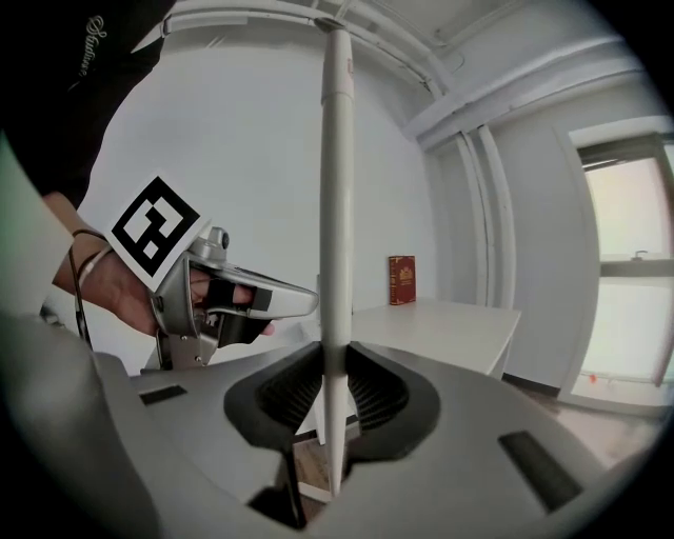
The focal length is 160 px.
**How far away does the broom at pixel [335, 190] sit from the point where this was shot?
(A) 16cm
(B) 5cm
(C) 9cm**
C

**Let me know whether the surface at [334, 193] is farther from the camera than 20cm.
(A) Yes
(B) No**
B

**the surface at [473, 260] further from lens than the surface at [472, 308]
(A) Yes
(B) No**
A

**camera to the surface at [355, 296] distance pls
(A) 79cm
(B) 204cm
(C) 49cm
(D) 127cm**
A

